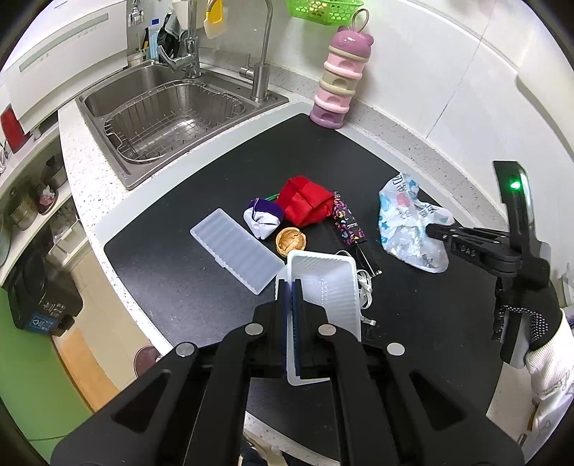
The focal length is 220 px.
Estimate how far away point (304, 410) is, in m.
0.171
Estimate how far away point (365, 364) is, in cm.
5.8
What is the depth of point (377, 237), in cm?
29.4
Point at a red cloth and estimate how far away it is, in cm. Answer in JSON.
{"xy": [307, 204], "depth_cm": 24.6}
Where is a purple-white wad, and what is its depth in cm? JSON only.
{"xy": [264, 219], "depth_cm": 24.0}
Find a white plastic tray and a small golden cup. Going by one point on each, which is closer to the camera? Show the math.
White plastic tray: pixel (325, 283), depth ≈ 16.7 cm
Small golden cup: pixel (291, 241), depth ≈ 25.5 cm
Compare the depths: 16.7 < 25.5
Closer to the camera: white plastic tray
